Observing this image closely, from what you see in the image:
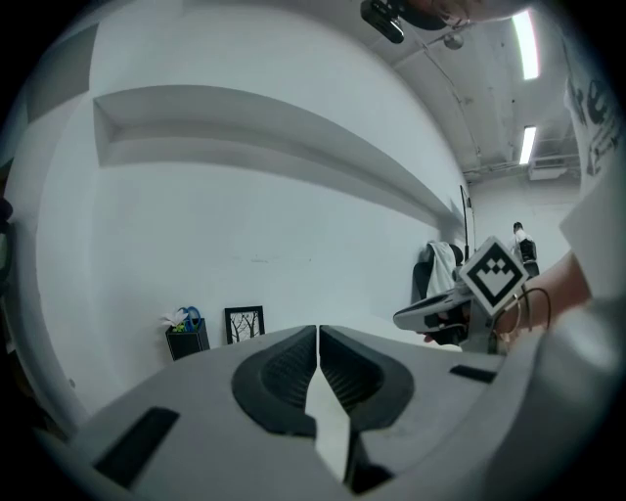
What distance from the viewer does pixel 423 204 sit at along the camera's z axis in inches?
41.98

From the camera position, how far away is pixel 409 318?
0.194m

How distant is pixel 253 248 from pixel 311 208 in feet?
0.822

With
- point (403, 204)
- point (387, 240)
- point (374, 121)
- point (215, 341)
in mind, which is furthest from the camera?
point (403, 204)

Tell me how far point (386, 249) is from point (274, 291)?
0.631 meters

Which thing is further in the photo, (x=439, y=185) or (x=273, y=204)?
(x=439, y=185)

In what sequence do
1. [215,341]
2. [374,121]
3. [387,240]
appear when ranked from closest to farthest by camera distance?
1. [215,341]
2. [374,121]
3. [387,240]

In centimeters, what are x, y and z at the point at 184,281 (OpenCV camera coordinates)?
(-36.6, 8.8, 33.1)

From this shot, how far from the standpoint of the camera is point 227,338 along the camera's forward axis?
35.2cm

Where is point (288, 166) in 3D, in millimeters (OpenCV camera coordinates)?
(-97, -301, 489)

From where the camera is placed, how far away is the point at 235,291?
1.322 ft

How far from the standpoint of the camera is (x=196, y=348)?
26.4 cm

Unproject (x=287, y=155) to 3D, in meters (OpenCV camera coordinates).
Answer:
(-0.102, -0.350, 0.485)

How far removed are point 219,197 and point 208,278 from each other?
240 millimetres

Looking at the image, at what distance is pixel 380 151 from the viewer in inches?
20.08

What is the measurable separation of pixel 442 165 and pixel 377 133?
1.223m

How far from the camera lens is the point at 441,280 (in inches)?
33.09

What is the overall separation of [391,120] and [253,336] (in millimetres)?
1137

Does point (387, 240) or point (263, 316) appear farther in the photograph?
point (387, 240)

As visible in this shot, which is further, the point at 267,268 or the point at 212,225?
the point at 267,268

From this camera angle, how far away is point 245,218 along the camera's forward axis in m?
0.421

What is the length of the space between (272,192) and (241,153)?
17.2 centimetres

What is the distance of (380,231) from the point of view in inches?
29.41
